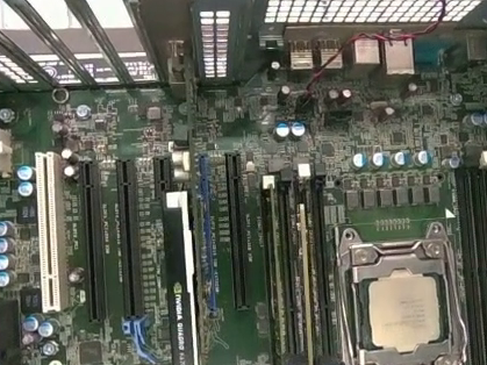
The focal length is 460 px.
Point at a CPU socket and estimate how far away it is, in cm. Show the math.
Location: (400, 308)
Edge pixels: (339, 312), (458, 302)
Apparent span = √((458 - 339)² + (312 - 302)²) = 119 px
Actual span ≈ 7.6 cm
Depth = focal length · actual span / apparent span = 460 · 7.6 / 119 = 29.4 cm
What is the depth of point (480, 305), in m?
0.289
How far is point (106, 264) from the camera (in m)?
0.260
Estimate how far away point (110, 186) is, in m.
0.264
